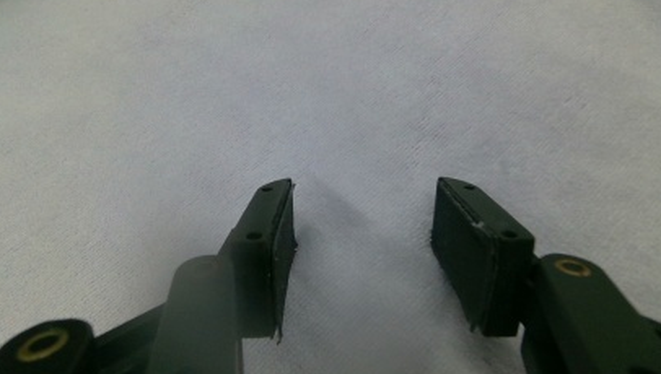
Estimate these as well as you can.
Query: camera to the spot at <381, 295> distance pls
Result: 12.8 centimetres
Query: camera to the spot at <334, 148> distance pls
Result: 15.4 centimetres
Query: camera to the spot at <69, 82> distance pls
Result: 19.6 centimetres
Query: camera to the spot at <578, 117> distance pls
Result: 14.1 centimetres
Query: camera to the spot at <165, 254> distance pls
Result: 14.7 centimetres
